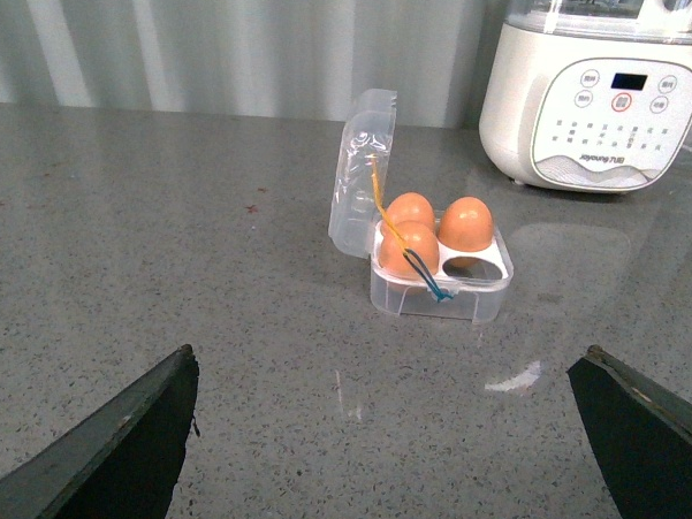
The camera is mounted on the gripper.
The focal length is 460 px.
what is distance of the point at (651, 84) to the camera
Report lengths in m. Round it. Format: JSON
Answer: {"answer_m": 0.45}
how far away is the point at (195, 83) from the camera in this shot
Report lengths in m. Round it. Format: JSON
Answer: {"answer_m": 0.73}
Let me know the depth of the point at (439, 320). Report lengths in m. Round it. Format: JSON
Answer: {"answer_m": 0.33}
In this picture, how far from the camera is the point at (158, 284) in m? Round it. Format: JSON
Answer: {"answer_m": 0.35}
Please tell me whether the point at (557, 71) or the point at (348, 443) is farther from the camera. Format: JSON
Answer: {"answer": "point at (557, 71)"}
Camera distance of the point at (562, 36) in m? Round it. Format: JSON
Answer: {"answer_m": 0.45}
Estimate how far the point at (651, 84) lies from the point at (439, 320) in the physical scene. Report lengths in m. Round it. Format: JSON
Answer: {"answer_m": 0.34}
